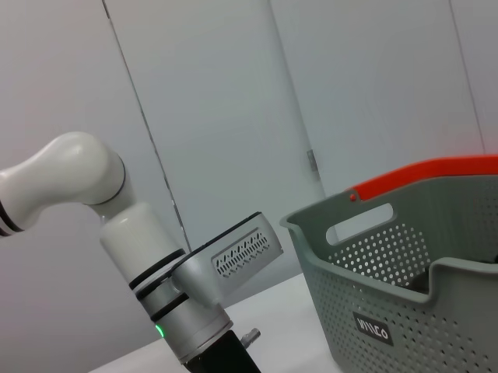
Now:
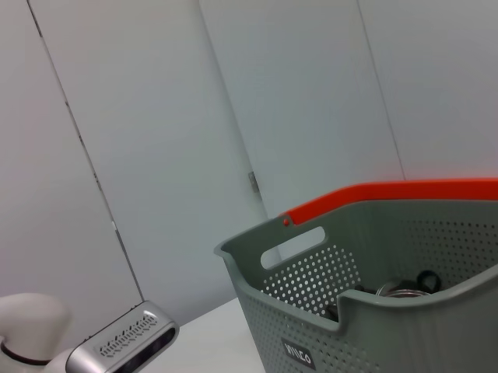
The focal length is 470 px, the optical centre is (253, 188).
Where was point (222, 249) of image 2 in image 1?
[288, 221]
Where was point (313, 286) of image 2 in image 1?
[380, 265]
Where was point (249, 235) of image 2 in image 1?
[314, 209]
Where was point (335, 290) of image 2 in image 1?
[403, 270]
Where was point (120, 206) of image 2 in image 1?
[179, 181]
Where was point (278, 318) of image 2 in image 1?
[351, 292]
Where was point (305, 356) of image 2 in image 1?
[381, 331]
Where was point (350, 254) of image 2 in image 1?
[420, 233]
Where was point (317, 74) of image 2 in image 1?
[388, 42]
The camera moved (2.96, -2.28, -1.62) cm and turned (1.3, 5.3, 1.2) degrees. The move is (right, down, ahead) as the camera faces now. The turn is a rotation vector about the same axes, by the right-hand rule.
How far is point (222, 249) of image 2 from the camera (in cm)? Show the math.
In image 1: (288, 221)
Lens distortion: small
Corrected for the turn = (288, 221) rotated by (-1.3, -5.3, -1.2) degrees = (245, 231)
Disparity in x = 245 - 222 = 23 px
Pixels from centre = 245 - 253 = -8 px
Depth = (focal length * move right - pixels from centre * move ahead) / disparity = (470 * 2.96 - (-8) * (-1.62)) / 23 = (1391.2 - 12.96) / 23 = 1378.24 / 23 = 59.9 cm
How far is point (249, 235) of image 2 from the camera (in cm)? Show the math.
In image 1: (314, 209)
Lens distortion: small
Corrected for the turn = (314, 209) rotated by (-1.3, -5.3, -1.2) degrees = (271, 219)
Disparity in x = 271 - 249 = 22 px
Pixels from centre = 271 - 253 = 18 px
Depth = (focal length * move right - pixels from centre * move ahead) / disparity = (470 * 2.96 - 18 * (-1.62)) / 22 = (1391.2 - (-29.16)) / 22 = 1420.36 / 22 = 64.6 cm
